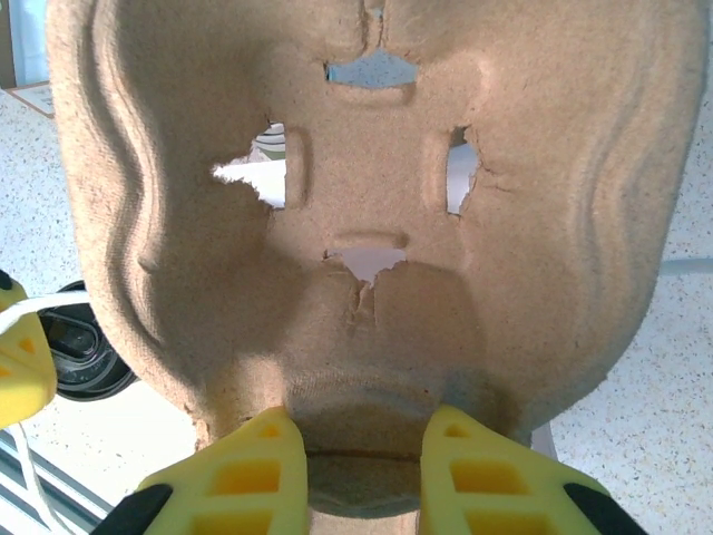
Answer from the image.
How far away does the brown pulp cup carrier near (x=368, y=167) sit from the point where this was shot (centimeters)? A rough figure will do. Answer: approximately 10cm
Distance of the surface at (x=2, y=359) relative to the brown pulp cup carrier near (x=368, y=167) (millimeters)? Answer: approximately 137mm
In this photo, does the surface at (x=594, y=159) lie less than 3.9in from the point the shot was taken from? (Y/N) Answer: Y
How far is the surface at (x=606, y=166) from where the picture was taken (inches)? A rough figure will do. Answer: approximately 3in
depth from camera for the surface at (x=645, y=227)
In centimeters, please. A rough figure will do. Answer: approximately 7cm
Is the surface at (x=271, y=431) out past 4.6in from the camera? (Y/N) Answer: N
